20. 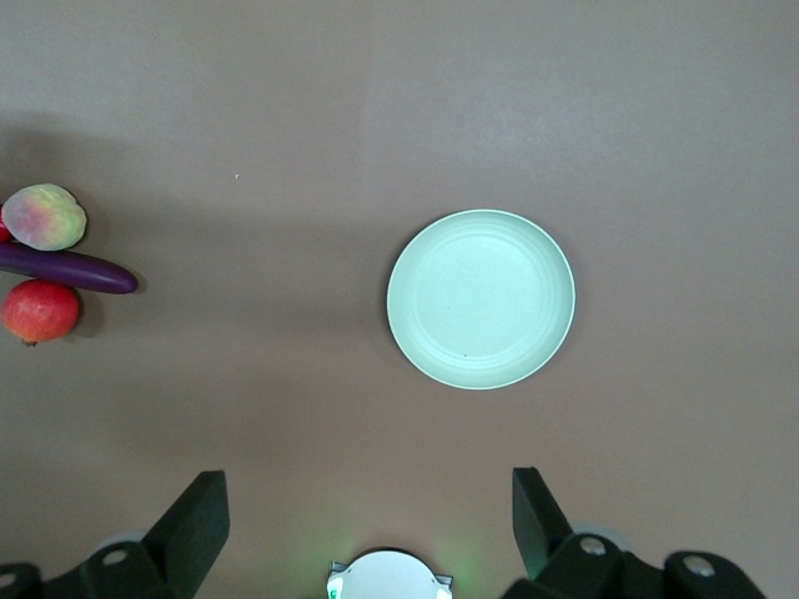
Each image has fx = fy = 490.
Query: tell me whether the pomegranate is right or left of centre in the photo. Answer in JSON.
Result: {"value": "left"}
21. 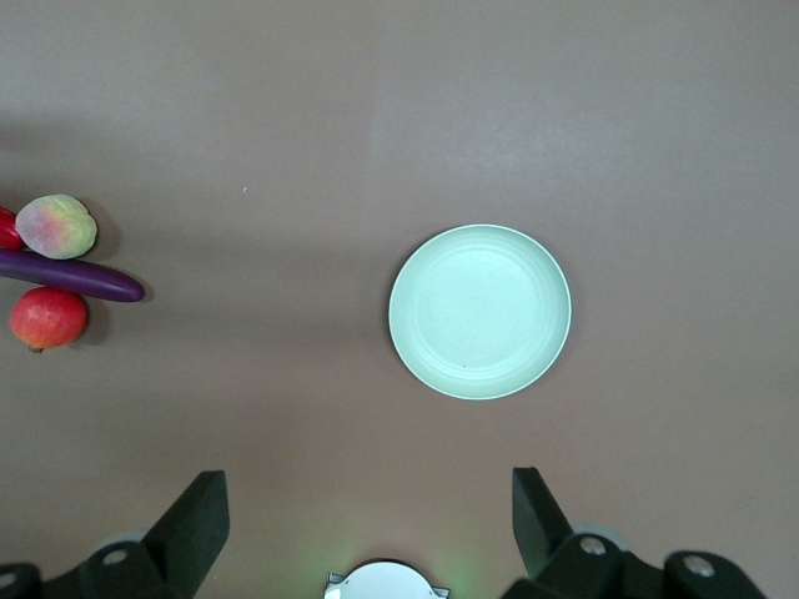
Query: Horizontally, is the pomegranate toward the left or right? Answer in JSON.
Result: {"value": "left"}
